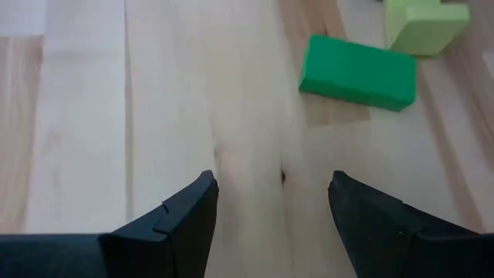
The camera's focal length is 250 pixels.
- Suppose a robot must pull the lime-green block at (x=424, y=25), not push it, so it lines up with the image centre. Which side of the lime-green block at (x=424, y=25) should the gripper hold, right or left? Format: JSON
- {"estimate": "left"}
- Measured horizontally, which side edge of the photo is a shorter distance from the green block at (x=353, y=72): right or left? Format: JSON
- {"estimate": "right"}
